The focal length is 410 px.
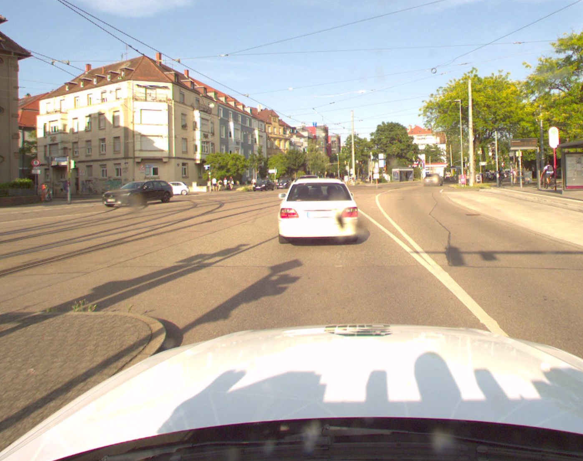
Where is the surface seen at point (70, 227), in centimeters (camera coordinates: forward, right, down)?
(1512, -734, -21)

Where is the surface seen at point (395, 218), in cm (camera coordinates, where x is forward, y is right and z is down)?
(1364, 360, -37)

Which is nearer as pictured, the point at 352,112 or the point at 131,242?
the point at 131,242

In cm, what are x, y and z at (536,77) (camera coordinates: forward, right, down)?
(2423, 1656, -1004)

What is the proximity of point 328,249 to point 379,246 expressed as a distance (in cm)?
113

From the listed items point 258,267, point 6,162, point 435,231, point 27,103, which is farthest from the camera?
point 27,103

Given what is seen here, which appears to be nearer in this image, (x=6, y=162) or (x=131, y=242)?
(x=131, y=242)

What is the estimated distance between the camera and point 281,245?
904cm

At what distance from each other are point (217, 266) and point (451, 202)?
16.2 metres

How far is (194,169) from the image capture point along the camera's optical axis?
60.7 m

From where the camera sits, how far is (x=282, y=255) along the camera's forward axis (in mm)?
8089

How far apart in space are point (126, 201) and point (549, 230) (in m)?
22.5

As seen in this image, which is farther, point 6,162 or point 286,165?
point 286,165

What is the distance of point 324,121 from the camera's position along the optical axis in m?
30.5

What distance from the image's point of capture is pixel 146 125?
174 feet

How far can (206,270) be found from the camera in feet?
23.1

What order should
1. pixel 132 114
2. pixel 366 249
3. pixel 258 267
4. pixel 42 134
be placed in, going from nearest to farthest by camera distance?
pixel 258 267 → pixel 366 249 → pixel 132 114 → pixel 42 134

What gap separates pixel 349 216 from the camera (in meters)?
8.08

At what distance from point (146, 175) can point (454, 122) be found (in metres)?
44.4

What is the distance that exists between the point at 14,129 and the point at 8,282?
3586 centimetres

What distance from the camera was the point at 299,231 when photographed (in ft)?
26.5

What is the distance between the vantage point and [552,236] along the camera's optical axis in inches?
345

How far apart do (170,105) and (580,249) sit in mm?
54461
